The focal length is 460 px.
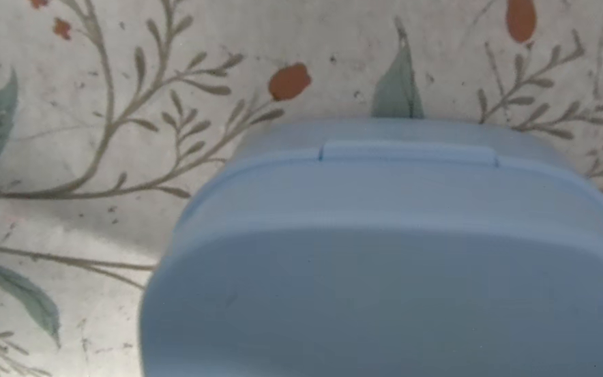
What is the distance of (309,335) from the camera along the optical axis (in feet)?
0.243

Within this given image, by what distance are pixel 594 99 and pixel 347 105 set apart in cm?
5.3

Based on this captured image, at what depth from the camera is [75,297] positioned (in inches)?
5.48

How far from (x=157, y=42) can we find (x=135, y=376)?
92 mm

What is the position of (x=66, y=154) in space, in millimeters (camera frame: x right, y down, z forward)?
(-52, -8, 119)

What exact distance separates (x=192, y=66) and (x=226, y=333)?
2.09 inches

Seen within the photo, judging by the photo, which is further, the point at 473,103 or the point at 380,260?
the point at 473,103

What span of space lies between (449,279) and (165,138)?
7.3 cm

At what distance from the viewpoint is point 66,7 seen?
0.339ft

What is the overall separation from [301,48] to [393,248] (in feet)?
0.159

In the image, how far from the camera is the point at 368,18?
0.090 m

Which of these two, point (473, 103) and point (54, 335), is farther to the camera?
point (54, 335)

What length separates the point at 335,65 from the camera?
0.315 ft

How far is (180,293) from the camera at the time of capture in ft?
0.249

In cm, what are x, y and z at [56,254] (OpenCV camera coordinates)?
(-5.9, 1.5, 13.3)

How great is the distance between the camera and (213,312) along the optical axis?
0.076 m

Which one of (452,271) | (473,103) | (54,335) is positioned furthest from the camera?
(54,335)

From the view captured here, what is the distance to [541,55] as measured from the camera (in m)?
0.085

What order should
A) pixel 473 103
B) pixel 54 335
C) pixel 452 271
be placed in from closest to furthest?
1. pixel 452 271
2. pixel 473 103
3. pixel 54 335

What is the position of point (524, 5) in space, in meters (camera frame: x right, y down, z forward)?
(0.044, -0.034, 0.082)

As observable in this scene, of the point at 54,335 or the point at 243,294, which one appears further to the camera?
the point at 54,335

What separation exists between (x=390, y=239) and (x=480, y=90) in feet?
0.147

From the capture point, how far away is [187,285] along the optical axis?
75 millimetres
